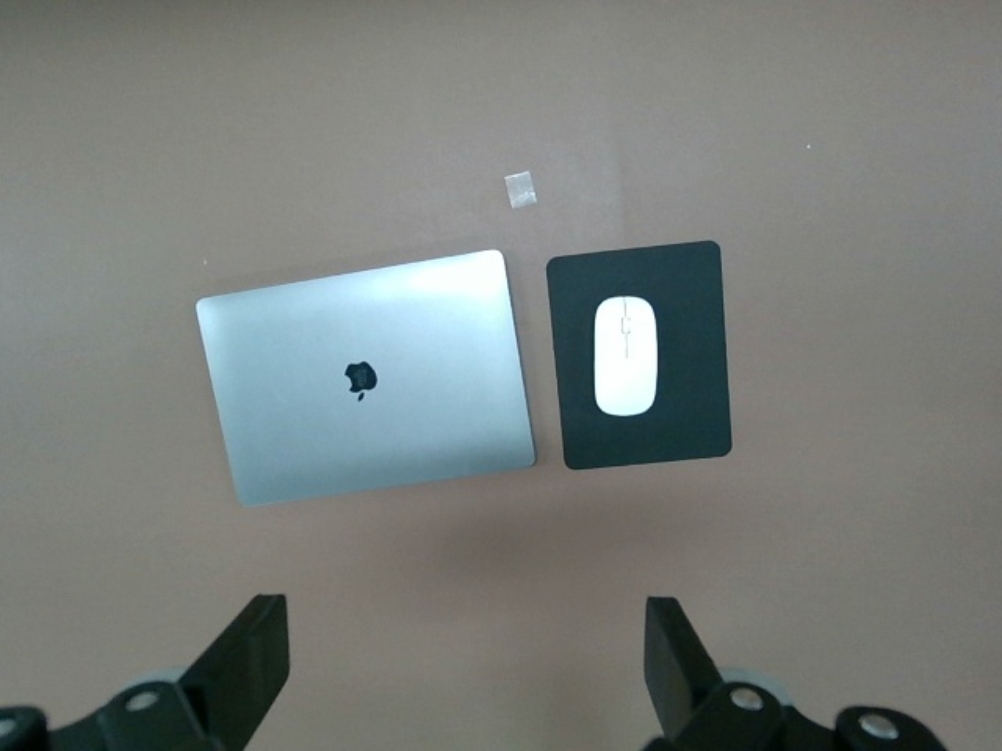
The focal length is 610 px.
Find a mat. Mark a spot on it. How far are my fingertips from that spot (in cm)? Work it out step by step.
Where the fingertips would meet: pixel (467, 611), depth: about 16.4 cm
Mat: pixel (695, 421), depth: about 58.6 cm
Ahead = object depth - fingertip depth = 58.6 - 16.4 = 42.2 cm
Right of the fingertips: about 19.4 cm
Down from the fingertips: about -2.4 cm
Distance = sqrt(ahead^2 + right^2 + down^2) = sqrt(42.2^2 + 19.4^2 + (-2.4)^2) = 46.5 cm
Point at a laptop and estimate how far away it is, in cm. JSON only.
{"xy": [365, 377], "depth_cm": 58.2}
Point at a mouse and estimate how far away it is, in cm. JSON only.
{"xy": [627, 355], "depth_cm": 58.0}
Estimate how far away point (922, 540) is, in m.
0.592
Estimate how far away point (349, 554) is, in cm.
61.9
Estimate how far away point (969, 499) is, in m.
0.585
